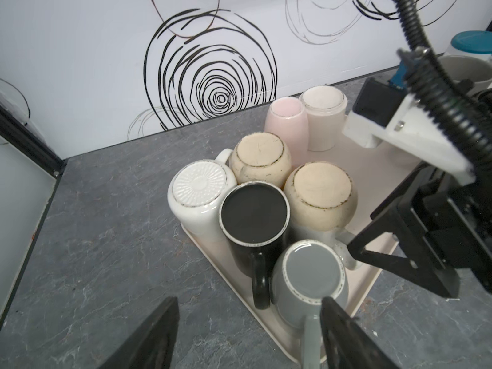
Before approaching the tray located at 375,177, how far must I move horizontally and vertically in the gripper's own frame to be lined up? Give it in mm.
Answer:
right: 217, down: 54
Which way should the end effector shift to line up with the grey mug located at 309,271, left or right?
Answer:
right
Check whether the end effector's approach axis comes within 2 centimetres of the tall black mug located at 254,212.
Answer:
No.
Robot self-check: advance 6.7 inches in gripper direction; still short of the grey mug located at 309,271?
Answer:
No.
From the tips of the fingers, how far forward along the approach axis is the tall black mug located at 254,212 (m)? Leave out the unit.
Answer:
0.132
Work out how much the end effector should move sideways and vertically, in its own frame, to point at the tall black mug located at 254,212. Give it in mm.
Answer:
right: 8, down: 37
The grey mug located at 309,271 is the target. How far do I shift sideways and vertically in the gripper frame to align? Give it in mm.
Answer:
right: 54, down: 54
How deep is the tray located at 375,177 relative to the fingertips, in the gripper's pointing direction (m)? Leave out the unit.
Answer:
0.256
